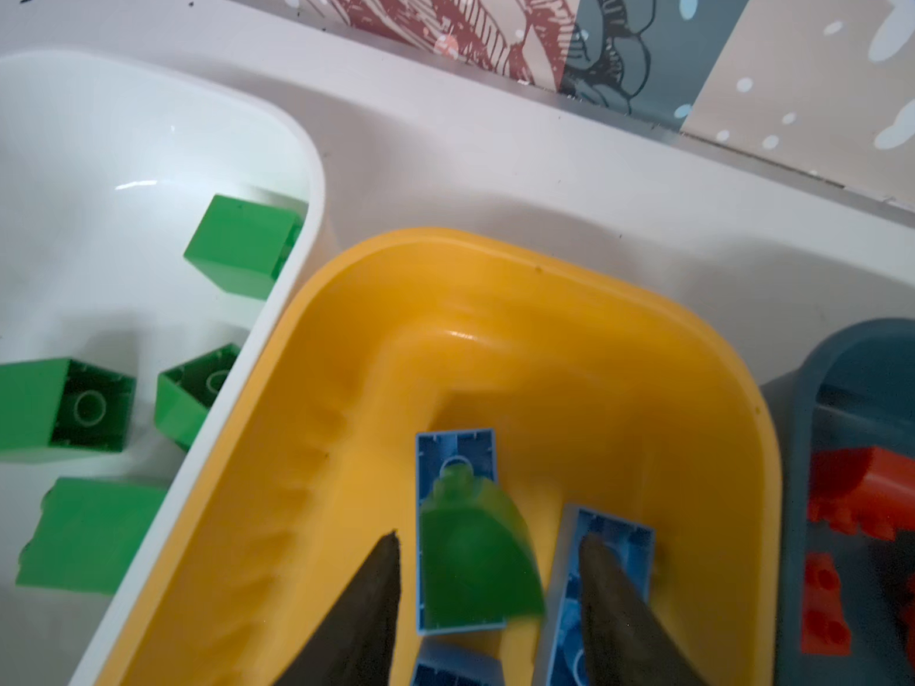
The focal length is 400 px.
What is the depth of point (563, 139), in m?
0.240
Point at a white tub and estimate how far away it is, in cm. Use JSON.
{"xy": [85, 151], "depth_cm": 18.9}
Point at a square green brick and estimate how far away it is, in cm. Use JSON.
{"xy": [245, 236], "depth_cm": 17.1}
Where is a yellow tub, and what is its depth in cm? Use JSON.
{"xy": [444, 329], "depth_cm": 18.7}
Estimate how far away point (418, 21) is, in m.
0.271
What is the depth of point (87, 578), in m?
0.129
